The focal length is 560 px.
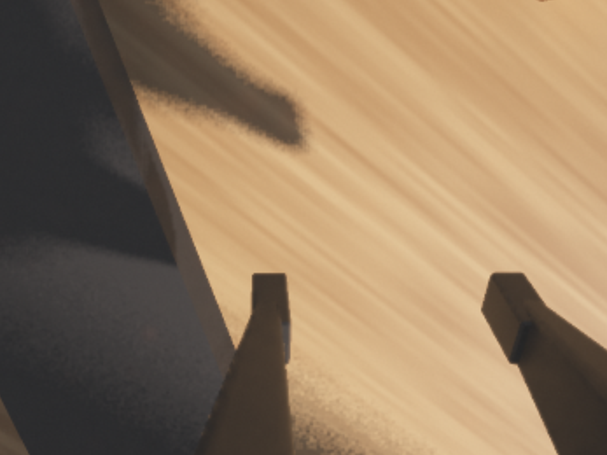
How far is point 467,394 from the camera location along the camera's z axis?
16.6 cm

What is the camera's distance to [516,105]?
14.5 cm

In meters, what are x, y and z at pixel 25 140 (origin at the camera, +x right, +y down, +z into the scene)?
(-0.055, -0.017, 0.104)

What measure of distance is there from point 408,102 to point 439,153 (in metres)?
0.016

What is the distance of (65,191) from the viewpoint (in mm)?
108

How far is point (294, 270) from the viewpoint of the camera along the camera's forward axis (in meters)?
0.149

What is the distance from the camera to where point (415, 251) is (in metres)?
0.152

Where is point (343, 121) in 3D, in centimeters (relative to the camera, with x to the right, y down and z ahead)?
(1.0, -2.7, 14.0)

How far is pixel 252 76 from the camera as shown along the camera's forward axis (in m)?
0.134

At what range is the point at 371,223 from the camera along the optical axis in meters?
0.148

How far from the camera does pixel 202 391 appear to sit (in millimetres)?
123

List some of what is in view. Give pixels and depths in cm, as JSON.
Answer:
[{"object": "block", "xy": [34, 191], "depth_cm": 10.7}]
